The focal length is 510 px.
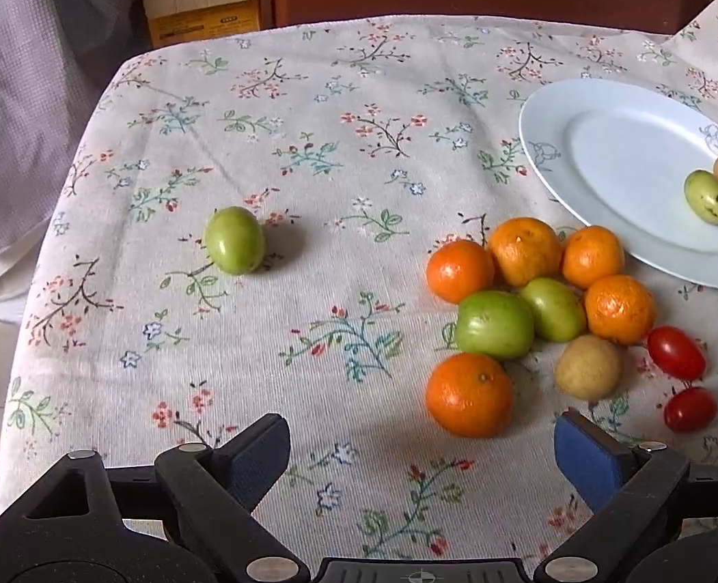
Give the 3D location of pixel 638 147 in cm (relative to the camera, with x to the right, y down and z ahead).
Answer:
(18.9, -10.1, 30.3)

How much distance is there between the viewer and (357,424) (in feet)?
0.63

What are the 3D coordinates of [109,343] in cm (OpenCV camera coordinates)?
(-11.5, 2.3, 21.3)

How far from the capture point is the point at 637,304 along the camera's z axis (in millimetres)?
195

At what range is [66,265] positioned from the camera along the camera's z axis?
238 millimetres

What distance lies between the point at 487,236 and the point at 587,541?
203mm

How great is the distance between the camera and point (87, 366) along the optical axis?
0.20 m

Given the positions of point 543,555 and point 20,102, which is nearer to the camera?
point 543,555

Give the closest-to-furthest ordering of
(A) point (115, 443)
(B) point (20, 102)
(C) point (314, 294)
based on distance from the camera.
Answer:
(A) point (115, 443), (C) point (314, 294), (B) point (20, 102)

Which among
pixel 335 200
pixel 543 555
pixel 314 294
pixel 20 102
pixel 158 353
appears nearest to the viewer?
pixel 543 555

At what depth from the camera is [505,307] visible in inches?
7.70

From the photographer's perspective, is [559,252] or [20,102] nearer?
[559,252]

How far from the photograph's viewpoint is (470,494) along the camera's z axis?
17.4 cm

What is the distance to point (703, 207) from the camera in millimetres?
251

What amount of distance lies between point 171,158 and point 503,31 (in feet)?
0.97

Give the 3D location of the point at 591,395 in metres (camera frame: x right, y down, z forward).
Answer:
(0.092, 0.042, 0.184)

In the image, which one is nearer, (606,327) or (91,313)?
(606,327)

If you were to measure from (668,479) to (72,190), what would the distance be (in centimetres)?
32.3

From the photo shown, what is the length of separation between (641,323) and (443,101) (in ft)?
0.67

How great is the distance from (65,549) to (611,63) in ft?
1.62

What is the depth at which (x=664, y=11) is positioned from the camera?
0.39m

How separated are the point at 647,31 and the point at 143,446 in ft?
1.80

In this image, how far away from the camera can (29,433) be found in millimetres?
181
